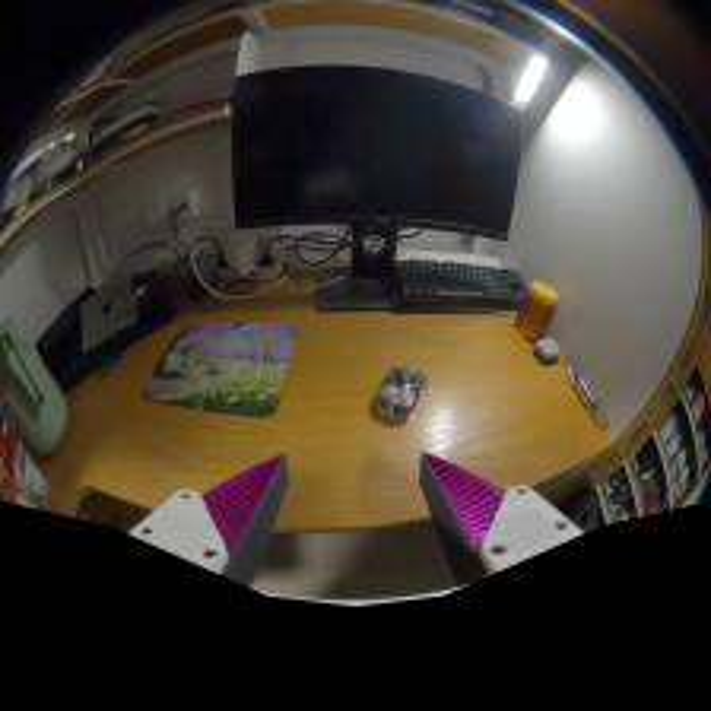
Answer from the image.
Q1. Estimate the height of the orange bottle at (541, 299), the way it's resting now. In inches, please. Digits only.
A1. 5

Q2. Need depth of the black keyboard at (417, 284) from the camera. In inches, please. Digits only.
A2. 22

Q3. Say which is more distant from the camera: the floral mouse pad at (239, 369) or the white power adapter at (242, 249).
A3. white power adapter

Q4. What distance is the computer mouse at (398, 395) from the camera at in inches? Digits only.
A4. 15

